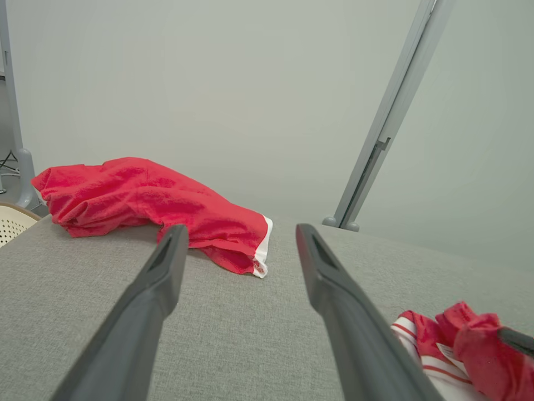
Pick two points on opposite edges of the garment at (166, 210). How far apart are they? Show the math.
Real span: about 32.0 cm
Edges: (31, 180), (269, 234)
Span in pixels = sqrt((269 - 31)^2 + (234 - 180)^2) = 244 px
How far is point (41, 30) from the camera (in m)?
0.643
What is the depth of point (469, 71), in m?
0.636
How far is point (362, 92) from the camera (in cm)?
67.8
